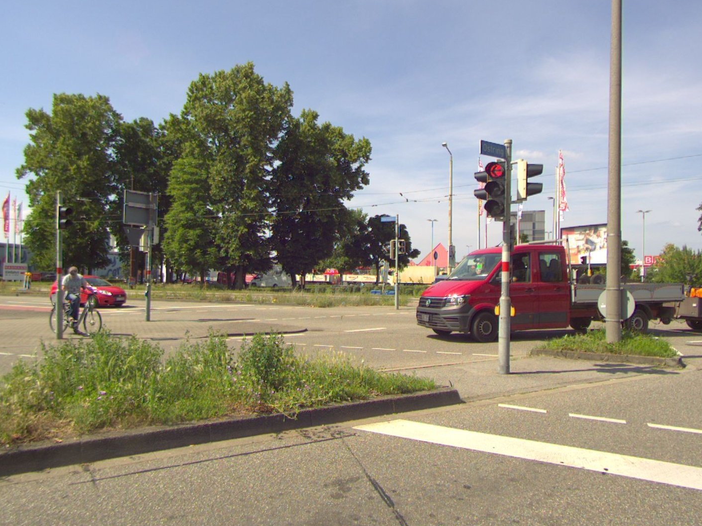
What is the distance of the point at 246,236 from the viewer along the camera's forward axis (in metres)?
49.0

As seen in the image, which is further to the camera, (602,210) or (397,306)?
(397,306)

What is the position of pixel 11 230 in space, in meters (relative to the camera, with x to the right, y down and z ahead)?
(-47.73, -4.45, 64.90)

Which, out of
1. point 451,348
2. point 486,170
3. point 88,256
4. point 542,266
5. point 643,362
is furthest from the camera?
point 88,256

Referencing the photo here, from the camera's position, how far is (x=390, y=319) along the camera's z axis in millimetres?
16755

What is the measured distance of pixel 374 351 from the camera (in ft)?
31.1

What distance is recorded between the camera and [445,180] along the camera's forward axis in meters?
38.1

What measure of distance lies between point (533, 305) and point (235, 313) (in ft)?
35.0

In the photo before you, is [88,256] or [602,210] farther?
[88,256]

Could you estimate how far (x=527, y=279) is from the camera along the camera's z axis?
40.3 feet

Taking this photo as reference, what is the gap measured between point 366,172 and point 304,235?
952 centimetres

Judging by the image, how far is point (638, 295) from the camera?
1341 centimetres

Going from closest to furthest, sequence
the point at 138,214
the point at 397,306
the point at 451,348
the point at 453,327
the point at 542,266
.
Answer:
the point at 451,348, the point at 542,266, the point at 453,327, the point at 138,214, the point at 397,306

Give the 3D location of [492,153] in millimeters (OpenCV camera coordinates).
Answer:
(2093, -1578, 7562)

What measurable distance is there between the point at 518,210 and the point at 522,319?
36.2m

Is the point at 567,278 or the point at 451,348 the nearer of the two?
the point at 451,348

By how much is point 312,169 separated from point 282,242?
7978mm

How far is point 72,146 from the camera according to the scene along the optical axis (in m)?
52.4

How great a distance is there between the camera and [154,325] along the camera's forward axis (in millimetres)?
14044

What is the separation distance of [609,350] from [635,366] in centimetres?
76

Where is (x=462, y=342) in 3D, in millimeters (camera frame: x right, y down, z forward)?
(2438, 1682, 11085)

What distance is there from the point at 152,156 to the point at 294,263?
26.4m

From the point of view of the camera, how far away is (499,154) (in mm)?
7682
